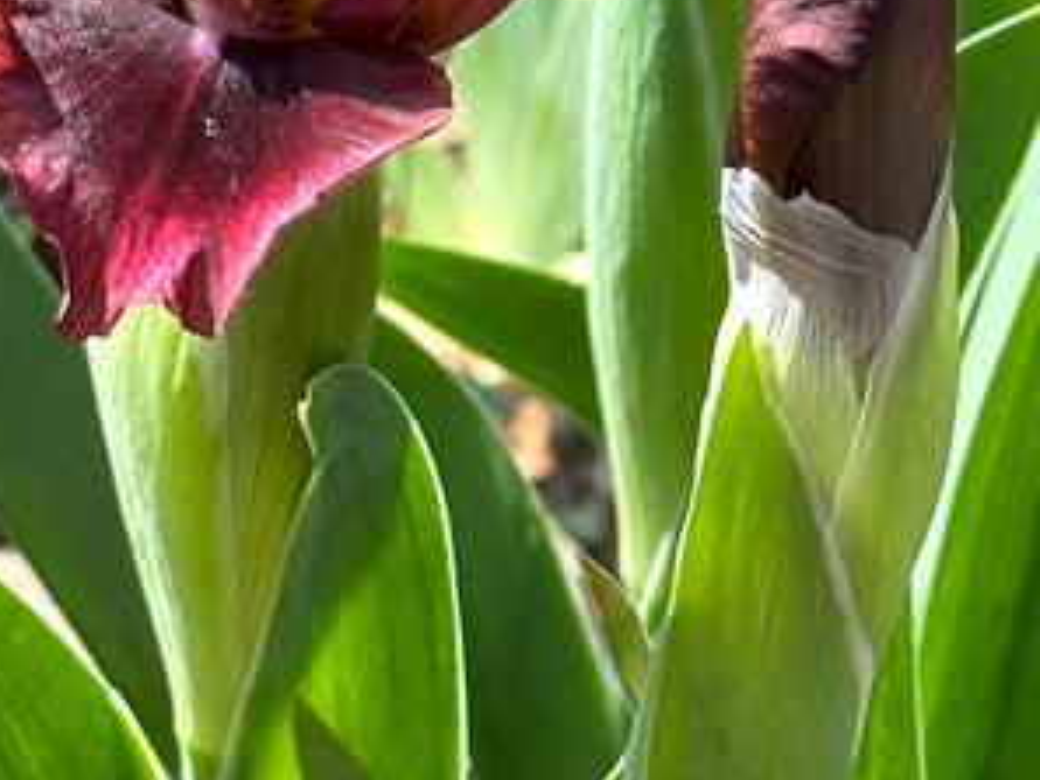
camera to the flower stem at x=232, y=456 distance pls
(1) 58.6cm (2) 19.4cm (3) 33.7cm (4) 101.8cm

(3)

Depth-wise, which is further back, the green leaf at x=649, y=250 or the white sheath at bud base?
(1) the green leaf (2) the white sheath at bud base

(1)

